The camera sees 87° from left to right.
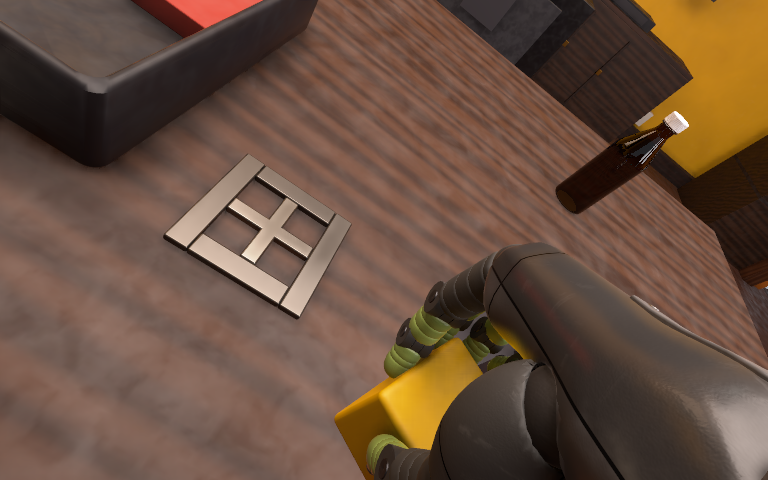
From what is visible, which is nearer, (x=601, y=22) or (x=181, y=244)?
(x=181, y=244)

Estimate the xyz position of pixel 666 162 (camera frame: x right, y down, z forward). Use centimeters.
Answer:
(262.7, -72.1, 377.1)

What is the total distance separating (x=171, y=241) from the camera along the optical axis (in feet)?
1.11

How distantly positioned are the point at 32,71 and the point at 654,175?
14.520 feet

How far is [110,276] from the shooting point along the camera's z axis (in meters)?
0.31

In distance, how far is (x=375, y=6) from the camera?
0.80 metres

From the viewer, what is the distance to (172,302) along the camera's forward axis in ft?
1.05

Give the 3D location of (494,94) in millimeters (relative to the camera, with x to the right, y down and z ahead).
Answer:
(240, -316, 880)

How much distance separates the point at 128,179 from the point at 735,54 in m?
4.33

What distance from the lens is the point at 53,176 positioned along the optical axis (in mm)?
323

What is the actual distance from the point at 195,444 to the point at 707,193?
4412 millimetres

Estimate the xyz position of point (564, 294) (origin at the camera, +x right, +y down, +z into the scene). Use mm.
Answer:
(45, 14, 101)

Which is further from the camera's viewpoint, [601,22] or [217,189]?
[601,22]

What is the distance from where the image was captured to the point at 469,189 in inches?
24.70

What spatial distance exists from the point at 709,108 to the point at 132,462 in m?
4.54

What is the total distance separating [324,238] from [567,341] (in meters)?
0.35

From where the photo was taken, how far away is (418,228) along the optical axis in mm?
517

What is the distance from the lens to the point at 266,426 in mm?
307

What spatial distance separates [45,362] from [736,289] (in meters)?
1.34

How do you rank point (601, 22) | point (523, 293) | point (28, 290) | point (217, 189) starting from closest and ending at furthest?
1. point (523, 293)
2. point (28, 290)
3. point (217, 189)
4. point (601, 22)

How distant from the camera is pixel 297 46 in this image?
593mm

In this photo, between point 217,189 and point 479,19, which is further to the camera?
point 479,19

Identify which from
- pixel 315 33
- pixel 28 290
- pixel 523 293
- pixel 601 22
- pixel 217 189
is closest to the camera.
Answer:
pixel 523 293
